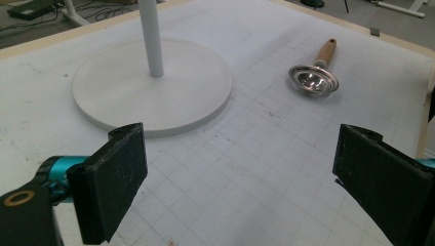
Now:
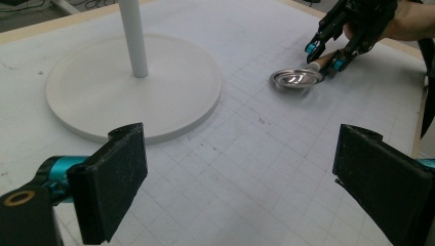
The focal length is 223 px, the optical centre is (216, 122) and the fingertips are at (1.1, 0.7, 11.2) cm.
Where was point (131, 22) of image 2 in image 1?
[150, 25]
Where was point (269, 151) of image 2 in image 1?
[279, 141]
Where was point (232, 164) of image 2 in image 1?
[245, 153]
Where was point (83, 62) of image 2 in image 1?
[104, 64]
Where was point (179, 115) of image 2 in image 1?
[193, 109]
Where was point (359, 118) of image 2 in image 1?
[365, 110]
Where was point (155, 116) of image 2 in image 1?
[171, 111]
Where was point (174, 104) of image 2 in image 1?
[189, 99]
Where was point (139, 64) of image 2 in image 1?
[155, 64]
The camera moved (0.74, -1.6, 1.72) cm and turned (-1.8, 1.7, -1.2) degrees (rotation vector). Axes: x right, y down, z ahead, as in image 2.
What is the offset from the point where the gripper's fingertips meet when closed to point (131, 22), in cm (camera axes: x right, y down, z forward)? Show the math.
In image 1: (150, 25)
Lens distortion: small
Without the rotation = (150, 25) rotated by (1.8, -1.7, 1.2) degrees = (144, 14)
Disparity in x = 144 - 131 = 13 px
Pixels from centre = 144 - 216 = -72 px
Depth = (focal length * move right - pixels from centre * move ahead) / disparity = (223 * 0.74 - (-72) * 1.72) / 13 = (165.02 - (-123.84)) / 13 = 288.86 / 13 = 22.2 cm
Right of the camera = (x - centre x) * depth / focal length = (131 - 216) * 22.2 / 223 = -8.5 cm
Down from the camera = (y - centre y) * depth / focal length = (22 - 122) * 22.2 / 223 = -10.0 cm
Offset = (right, down, depth) - fingertips = (-8.5, -10.0, 22.2) - (1.1, 0.7, 11.2) = (-9.6, -10.7, 11.0) cm
Would the fingertips close on that exact spot? no
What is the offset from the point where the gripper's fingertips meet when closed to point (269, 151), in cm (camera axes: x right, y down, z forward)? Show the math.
In image 1: (279, 141)
Lens distortion: small
Without the rotation = (279, 141) rotated by (1.8, -1.7, 1.2) degrees = (271, 135)
Disparity in y = 135 - 151 = -16 px
Pixels from centre = 135 - 122 = 13 px
Depth = (focal length * move down - pixels from centre * move ahead) / disparity = (223 * (-1.6) - 13 * 1.72) / (-16) = (-356.8 - 22.36) / (-16) = -379.16 / (-16) = 23.7 cm
Right of the camera = (x - centre x) * depth / focal length = (269 - 216) * 23.7 / 223 = 5.6 cm
Down from the camera = (y - centre y) * depth / focal length = (151 - 122) * 23.7 / 223 = 3.1 cm
Offset = (right, down, depth) - fingertips = (5.6, 3.1, 23.7) - (1.1, 0.7, 11.2) = (4.5, 2.4, 12.5) cm
Would the fingertips close on that exact spot? no
